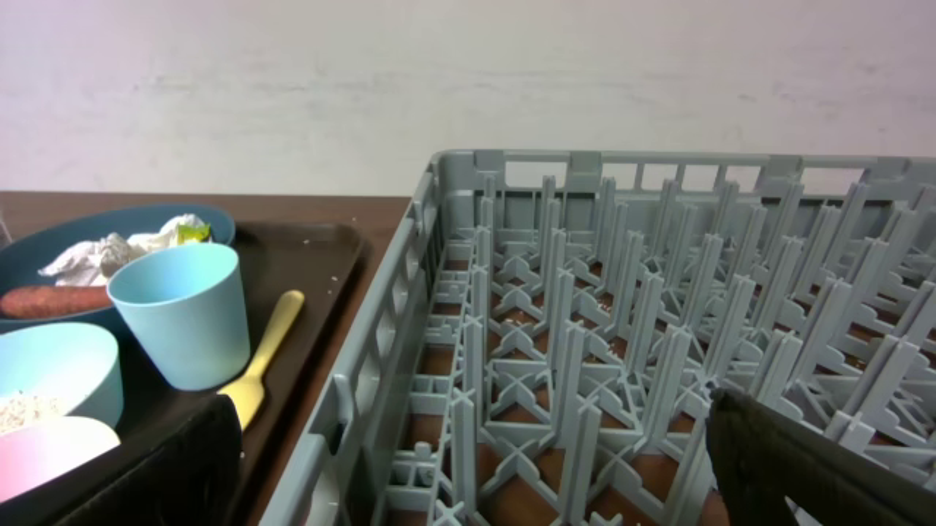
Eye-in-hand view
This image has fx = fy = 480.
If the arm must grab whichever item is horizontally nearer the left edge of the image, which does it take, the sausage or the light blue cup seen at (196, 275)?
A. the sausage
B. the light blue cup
A. the sausage
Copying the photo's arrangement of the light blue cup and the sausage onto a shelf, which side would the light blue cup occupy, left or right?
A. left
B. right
B. right
